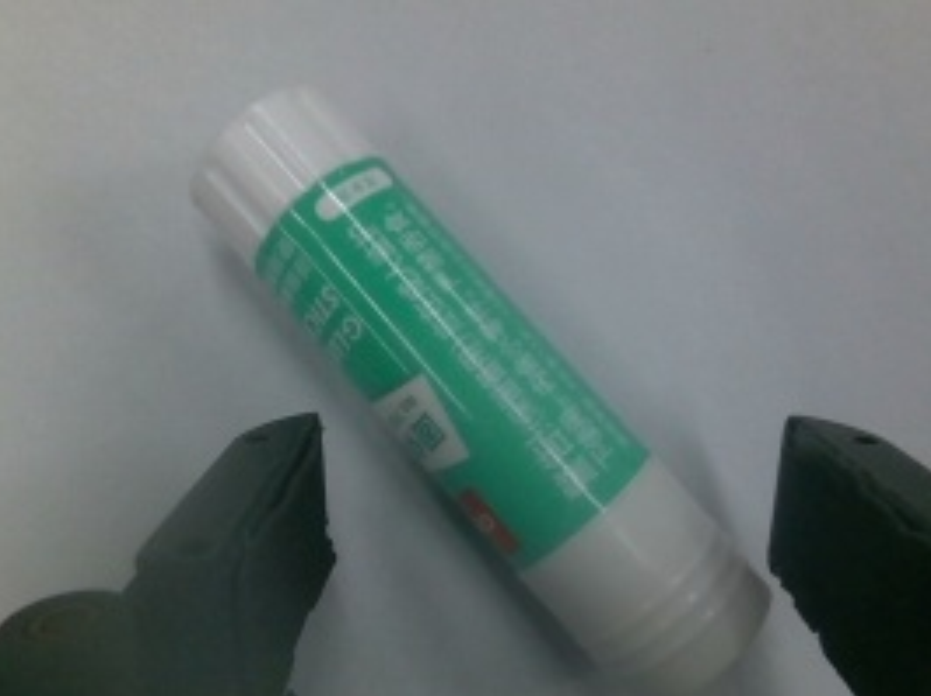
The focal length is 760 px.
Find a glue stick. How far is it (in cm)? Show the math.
Pixel: (477, 403)
Edges: (228, 131), (726, 667)
Span in pixels = sqrt((726 - 228)**2 + (667 - 131)**2) = 732 px
Real span ~ 9.5 cm
Depth = focal length * real span / span in pixels = 760 * 9.5 / 732 = 9.9 cm
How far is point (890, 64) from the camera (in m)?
0.132
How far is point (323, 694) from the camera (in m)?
0.117
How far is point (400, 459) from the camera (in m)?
0.121
